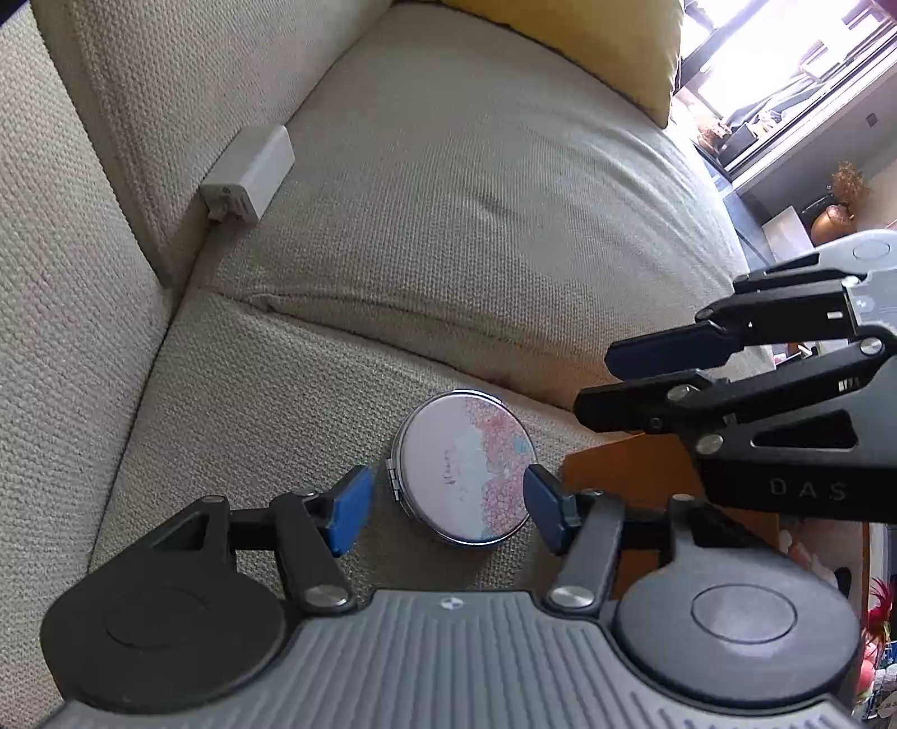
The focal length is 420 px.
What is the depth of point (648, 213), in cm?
31.7
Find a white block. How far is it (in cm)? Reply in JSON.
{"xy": [250, 166], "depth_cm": 17.0}
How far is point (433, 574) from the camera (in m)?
0.157
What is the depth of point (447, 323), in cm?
19.7
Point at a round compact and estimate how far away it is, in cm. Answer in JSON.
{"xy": [463, 469], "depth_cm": 16.7}
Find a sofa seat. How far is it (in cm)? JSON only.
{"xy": [460, 185], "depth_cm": 23.3}
